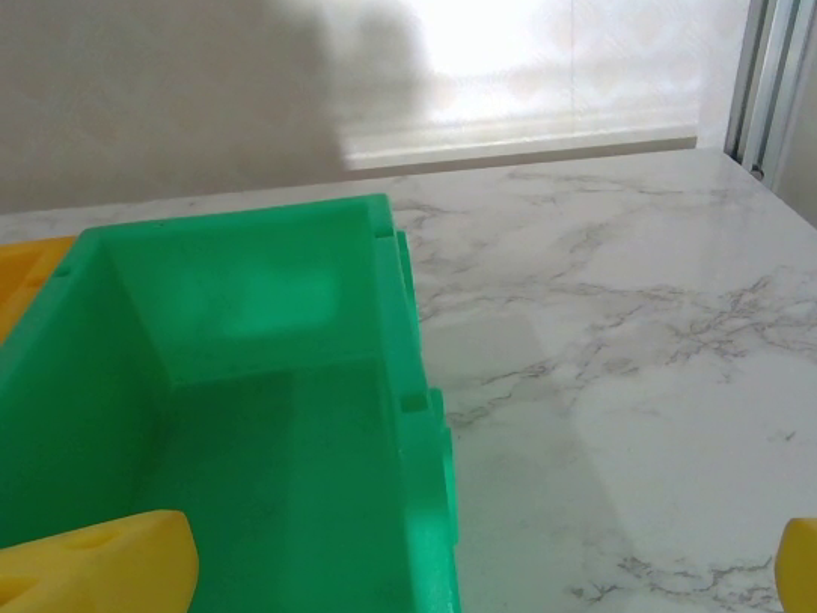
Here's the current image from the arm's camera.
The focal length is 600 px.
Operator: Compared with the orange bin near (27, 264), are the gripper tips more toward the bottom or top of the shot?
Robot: Bottom.
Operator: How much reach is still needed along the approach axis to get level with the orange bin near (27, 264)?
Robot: Roughly 14.0 centimeters.
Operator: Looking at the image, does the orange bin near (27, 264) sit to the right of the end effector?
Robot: No.
